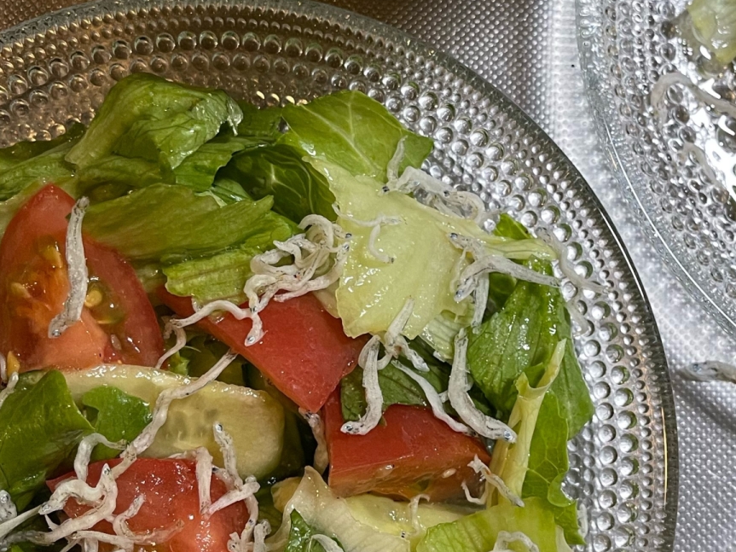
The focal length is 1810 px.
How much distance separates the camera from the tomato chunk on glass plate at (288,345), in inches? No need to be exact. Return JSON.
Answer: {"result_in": 14}
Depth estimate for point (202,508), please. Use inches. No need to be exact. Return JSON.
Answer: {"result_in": 14}
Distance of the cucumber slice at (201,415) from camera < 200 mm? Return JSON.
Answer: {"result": false}
